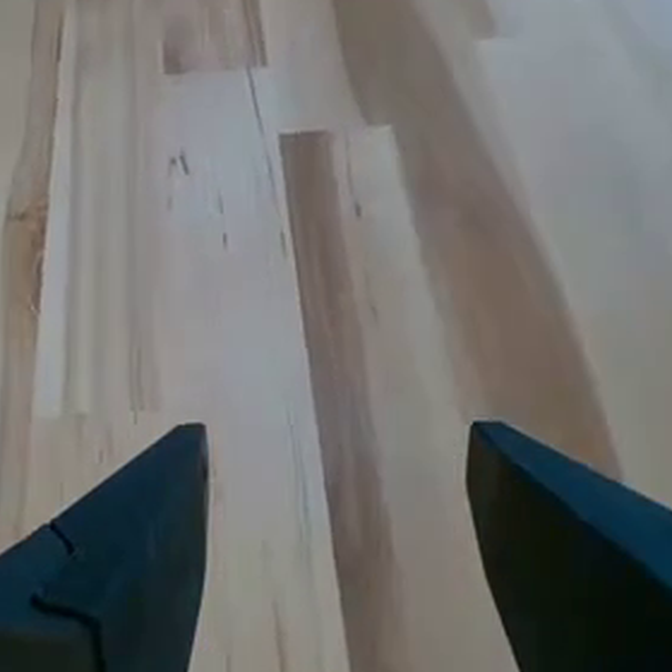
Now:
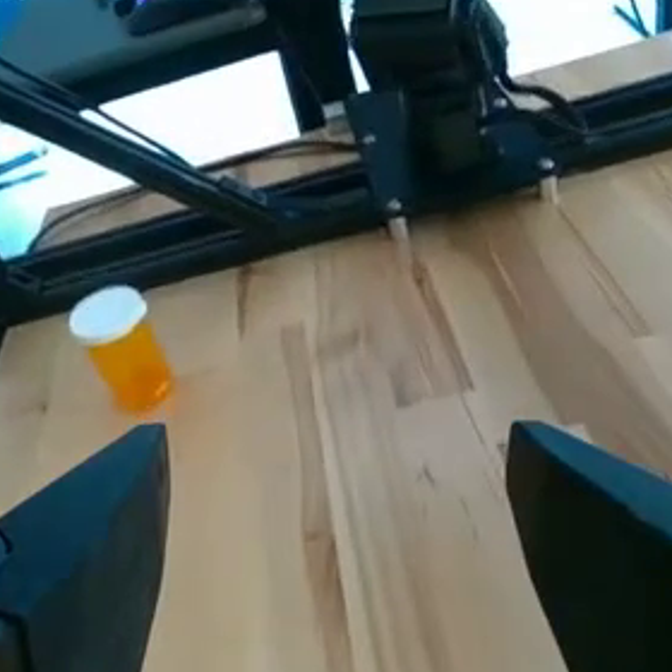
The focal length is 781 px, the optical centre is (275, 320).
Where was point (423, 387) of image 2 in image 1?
[204, 54]
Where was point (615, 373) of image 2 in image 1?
[440, 73]
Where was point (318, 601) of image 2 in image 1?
[7, 296]
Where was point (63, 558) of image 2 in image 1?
on the gripper
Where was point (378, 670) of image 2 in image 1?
[64, 386]
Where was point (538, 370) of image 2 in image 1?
[351, 55]
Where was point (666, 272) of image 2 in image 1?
out of view
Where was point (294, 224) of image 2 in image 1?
out of view
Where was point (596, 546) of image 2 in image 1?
on the gripper
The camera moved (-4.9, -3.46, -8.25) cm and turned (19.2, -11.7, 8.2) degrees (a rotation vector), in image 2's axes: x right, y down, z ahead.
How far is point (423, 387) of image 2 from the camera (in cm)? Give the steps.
In image 1: (204, 54)
Lens distortion: small
With the camera's turn undone = (204, 54) rotated by (-19.2, 11.7, -8.2) degrees = (347, 326)
Parallax in x = 347 - 423 = -76 px
Pixels from centre = 347 - 275 = 72 px
Depth = (focal length × move right - pixels from centre × move ahead) / parallax = (781 × (-4.9) - 72 × (-8.25)) / (-76) = (-3826.9 - (-594)) / (-76) = -3232.9 / (-76) = 42.5 cm
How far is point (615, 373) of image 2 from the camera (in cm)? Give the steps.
In image 1: (440, 73)
Lens distortion: small
With the camera's turn undone = (440, 73) rotated by (-19.2, 11.7, -8.2) degrees = (584, 303)
Parallax in y = 303 - 373 = -70 px
Pixels from centre = 303 - 320 = -17 px
Depth = (focal length × move down - pixels from centre × move ahead) / parallax = (781 × (-3.46) - (-17) × (-8.25)) / (-70) = (-2702.26 - 140.25) / (-70) = -2842.51 / (-70) = 40.6 cm
